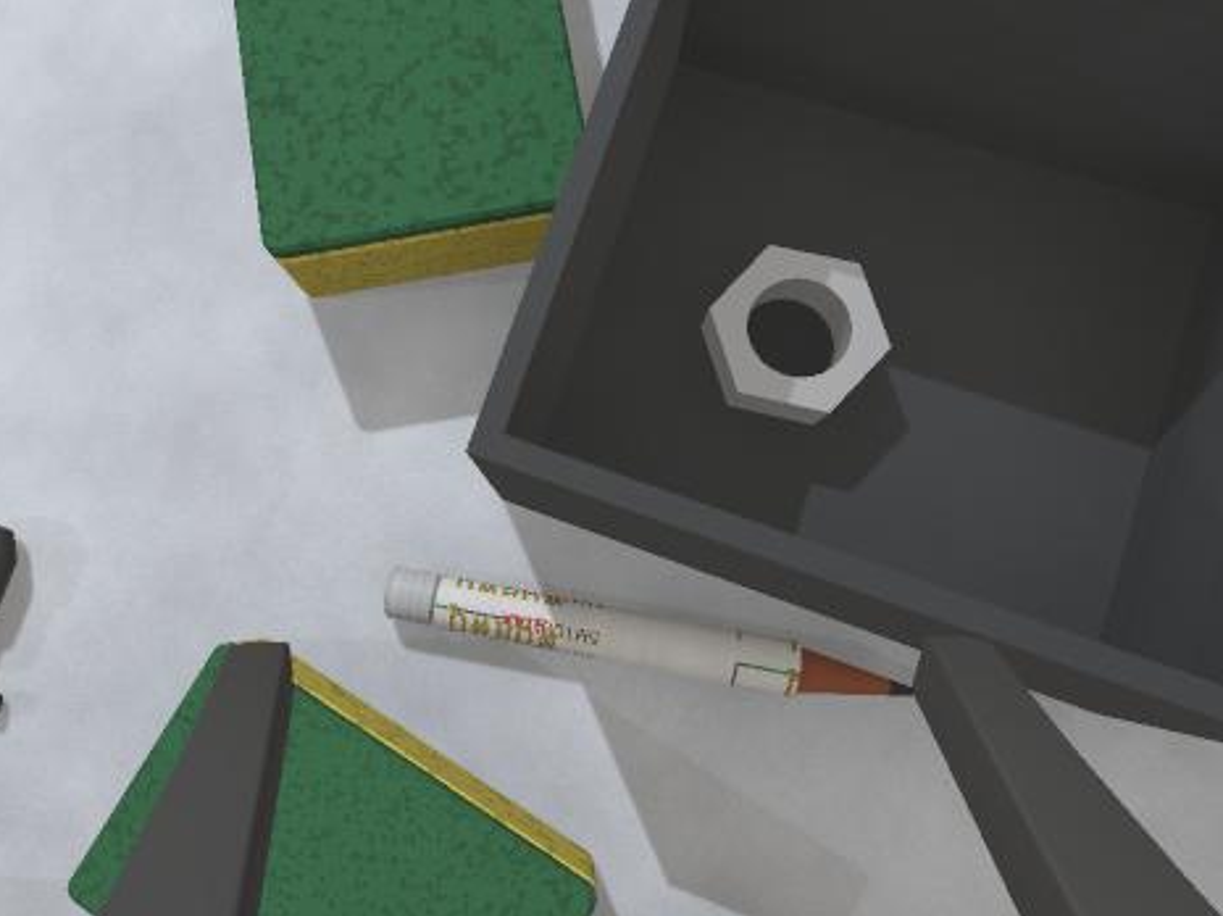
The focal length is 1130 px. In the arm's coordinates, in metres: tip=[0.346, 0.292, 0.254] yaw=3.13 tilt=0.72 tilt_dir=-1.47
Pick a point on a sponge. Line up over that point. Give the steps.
Sponge: at (380, 864)
Where the gripper would land if lowered straight down: (584, 618)
Offset right in the image: about -0.039 m
Offset up in the image: about -0.043 m
Image right, in the arm's axes = (cos(yaw), sin(yaw)) = (cos(3.13), sin(3.13)) = (-1.000, 0.012)
Image up, in the arm's axes = (-sin(yaw), cos(yaw)) = (-0.012, -1.000)
Move = offset right * image right + offset up * image up = -0.039 * (-1.000, 0.012) + (-0.043) * (-0.012, -1.000) = (0.040, 0.043) m
Goal = tip + move = (0.346, 0.292) + (0.040, 0.043) = (0.386, 0.335) m
Length of the move = sqrt(0.040^2 + 0.043^2) = 0.059 m
Already lined up (within 0.02 m)? 0.059 >= 0.02, so no
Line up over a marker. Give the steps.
Marker: at (624, 635)
Where the gripper would land if lowered straight down: (584, 618)
Offset right in the image: about 0.008 m
Offset up in the image: about -0.003 m
Image right, in the arm's axes = (cos(yaw), sin(yaw)) = (cos(3.13), sin(3.13)) = (-1.000, 0.012)
Image up, in the arm's axes = (-sin(yaw), cos(yaw)) = (-0.012, -1.000)
Move = offset right * image right + offset up * image up = 0.008 * (-1.000, 0.012) + (-0.003) * (-0.012, -1.000) = (-0.008, 0.003) m
Goal = tip + move = (0.346, 0.292) + (-0.008, 0.003) = (0.338, 0.295) m
Length of the move = sqrt((-0.008)^2 + 0.003^2) = 0.009 m
Already lined up (within 0.02 m)? 0.009 < 0.02, so yes
